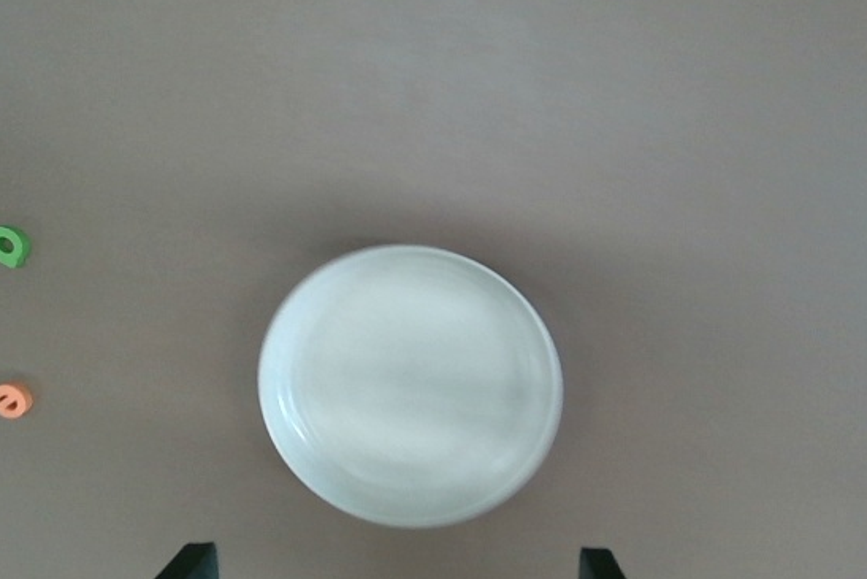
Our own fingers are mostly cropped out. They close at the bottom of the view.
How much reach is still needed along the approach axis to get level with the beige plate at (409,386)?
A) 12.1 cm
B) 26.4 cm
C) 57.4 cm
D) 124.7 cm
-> B
